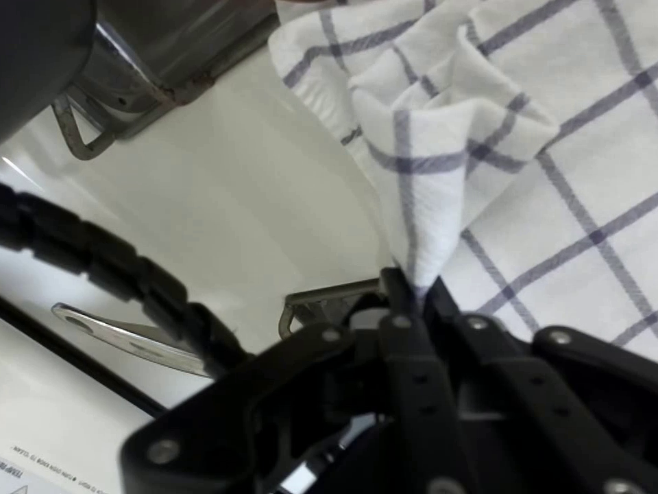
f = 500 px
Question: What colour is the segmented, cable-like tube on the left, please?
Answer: Black

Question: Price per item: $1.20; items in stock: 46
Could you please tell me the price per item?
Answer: The price per item is $1.20.

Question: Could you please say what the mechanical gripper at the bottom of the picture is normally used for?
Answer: Grasping and holding objects

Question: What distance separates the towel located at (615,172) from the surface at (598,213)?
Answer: 0.016 m

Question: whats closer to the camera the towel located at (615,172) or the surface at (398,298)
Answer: the surface at (398,298)

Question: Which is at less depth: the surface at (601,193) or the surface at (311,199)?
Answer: the surface at (601,193)

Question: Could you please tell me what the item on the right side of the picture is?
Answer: A checked cloth towel

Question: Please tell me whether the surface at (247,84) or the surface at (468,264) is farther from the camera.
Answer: the surface at (247,84)

